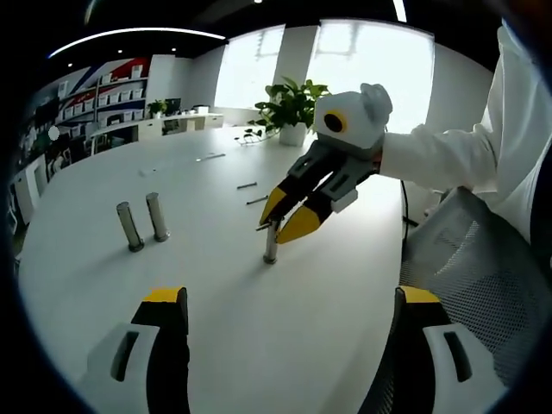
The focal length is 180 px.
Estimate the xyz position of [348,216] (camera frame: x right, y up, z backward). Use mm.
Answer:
(122, -12, -356)

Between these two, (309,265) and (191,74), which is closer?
(309,265)

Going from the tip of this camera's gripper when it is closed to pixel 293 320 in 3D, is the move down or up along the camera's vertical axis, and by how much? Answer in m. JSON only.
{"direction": "down", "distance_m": 0.050}

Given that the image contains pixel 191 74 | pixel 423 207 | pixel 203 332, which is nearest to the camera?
pixel 203 332

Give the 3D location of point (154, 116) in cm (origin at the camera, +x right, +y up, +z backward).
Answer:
(-226.8, 162.1, -219.5)

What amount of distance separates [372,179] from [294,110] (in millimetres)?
471

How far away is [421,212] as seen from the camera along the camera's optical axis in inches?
77.33

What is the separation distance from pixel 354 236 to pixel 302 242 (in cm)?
9.9

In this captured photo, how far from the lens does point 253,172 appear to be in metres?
0.476

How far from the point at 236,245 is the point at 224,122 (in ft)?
13.434

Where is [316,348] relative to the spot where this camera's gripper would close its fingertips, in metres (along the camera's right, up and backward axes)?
(0.023, -0.069, -0.019)

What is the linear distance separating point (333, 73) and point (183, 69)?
4515 mm

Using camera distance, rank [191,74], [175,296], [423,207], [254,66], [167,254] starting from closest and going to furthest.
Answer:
[175,296]
[167,254]
[423,207]
[254,66]
[191,74]

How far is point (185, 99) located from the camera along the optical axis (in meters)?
4.099

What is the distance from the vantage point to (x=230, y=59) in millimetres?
2905

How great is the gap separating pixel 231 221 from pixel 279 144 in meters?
0.680

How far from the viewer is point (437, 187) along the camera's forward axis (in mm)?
202

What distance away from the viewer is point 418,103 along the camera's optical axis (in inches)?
61.30

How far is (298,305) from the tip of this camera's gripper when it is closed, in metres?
0.072

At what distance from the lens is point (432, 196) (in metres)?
1.812

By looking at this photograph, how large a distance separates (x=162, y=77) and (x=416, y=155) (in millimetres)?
5856

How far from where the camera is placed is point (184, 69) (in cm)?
348.7

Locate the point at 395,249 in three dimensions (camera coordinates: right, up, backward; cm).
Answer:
(19.4, -7.0, -28.4)

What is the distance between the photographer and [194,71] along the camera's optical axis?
3.570m

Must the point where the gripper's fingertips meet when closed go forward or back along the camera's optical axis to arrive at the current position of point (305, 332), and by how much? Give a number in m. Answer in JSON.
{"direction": "forward", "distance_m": 0.033}

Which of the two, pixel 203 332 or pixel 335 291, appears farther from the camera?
pixel 335 291

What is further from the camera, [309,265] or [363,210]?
[363,210]
